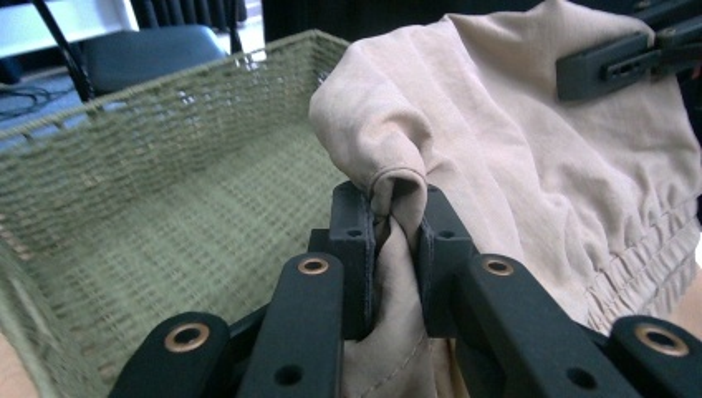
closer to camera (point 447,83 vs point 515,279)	point 515,279
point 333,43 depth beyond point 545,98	9.5 inches
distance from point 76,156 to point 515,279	14.1 inches
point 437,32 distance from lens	7.1 inches
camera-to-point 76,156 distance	12.0 inches
